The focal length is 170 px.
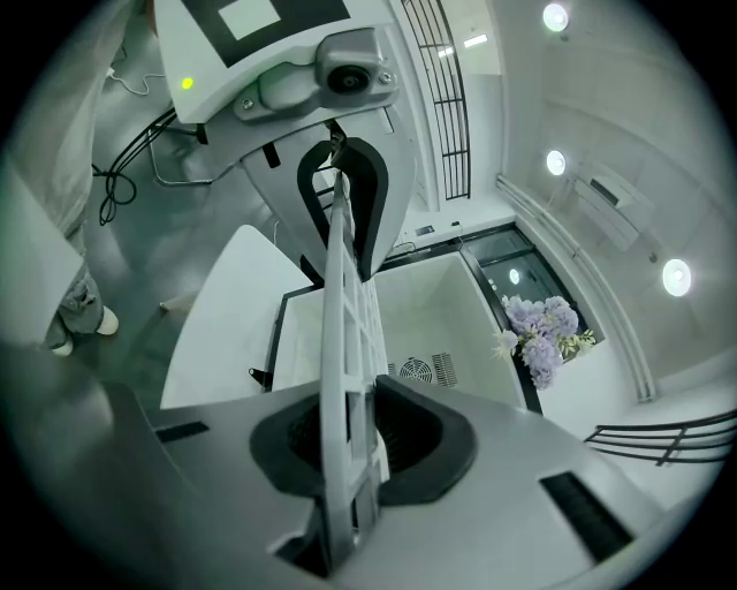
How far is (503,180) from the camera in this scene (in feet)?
11.92

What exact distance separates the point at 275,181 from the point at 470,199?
576.9cm

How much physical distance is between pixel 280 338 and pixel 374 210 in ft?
1.17

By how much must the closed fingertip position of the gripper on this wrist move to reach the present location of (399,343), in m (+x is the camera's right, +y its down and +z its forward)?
(0.094, 0.096, 0.364)

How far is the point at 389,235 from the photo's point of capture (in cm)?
11.2

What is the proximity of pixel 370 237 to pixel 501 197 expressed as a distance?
6051 millimetres

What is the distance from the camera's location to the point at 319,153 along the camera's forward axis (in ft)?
0.26

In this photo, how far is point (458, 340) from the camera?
41.8cm

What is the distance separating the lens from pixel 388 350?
467 millimetres

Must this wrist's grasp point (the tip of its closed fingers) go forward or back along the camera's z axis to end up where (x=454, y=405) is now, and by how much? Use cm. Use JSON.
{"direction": "back", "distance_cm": 4.7}

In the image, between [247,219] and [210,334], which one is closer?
[210,334]

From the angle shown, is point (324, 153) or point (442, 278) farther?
point (442, 278)

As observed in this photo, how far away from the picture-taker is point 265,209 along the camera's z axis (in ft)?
4.92

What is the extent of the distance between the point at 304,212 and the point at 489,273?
4.31 m

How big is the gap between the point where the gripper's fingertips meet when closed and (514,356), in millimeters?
234

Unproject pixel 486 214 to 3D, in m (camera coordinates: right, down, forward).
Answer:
(3.091, -1.975, 3.814)

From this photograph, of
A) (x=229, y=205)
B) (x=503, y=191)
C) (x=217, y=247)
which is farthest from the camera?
(x=503, y=191)

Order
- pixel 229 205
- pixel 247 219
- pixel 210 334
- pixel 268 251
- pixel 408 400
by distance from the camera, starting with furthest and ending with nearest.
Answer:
pixel 247 219 > pixel 229 205 > pixel 268 251 > pixel 210 334 > pixel 408 400

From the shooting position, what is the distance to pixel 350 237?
0.11 m

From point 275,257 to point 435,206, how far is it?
5.09m

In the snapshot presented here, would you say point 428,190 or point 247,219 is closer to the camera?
point 247,219

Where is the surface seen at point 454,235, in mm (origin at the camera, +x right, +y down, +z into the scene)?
(2186, -1394, 4039)

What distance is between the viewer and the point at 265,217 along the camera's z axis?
1.48 meters

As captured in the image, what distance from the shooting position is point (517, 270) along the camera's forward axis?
125.80 inches

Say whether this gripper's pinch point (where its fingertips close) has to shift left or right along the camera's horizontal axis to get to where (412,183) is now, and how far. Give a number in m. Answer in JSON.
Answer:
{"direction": "right", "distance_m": 0.036}

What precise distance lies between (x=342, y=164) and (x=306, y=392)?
0.440 feet

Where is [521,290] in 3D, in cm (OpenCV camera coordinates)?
(321.4, 0.8, 295.9)
